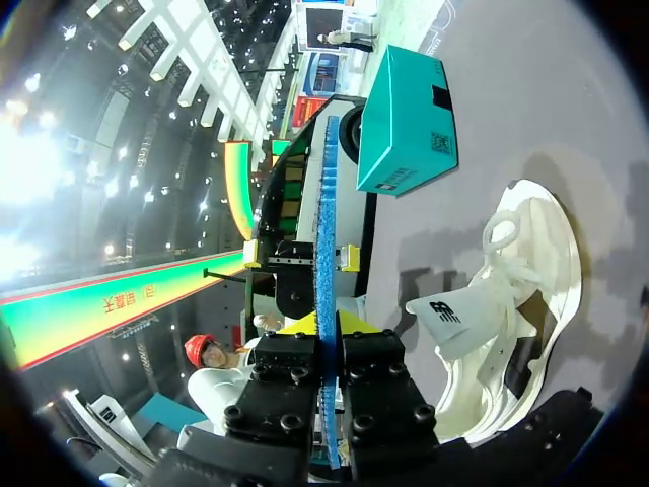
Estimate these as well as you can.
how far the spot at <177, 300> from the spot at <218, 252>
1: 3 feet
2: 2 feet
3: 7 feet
3: 7 feet
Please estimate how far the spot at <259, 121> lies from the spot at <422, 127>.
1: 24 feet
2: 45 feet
1: 24 feet
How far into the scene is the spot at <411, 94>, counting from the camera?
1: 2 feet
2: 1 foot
2: 1 foot
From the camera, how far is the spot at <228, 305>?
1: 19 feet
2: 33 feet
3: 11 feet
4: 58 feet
1: 19 feet
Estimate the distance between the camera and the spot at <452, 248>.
1 foot
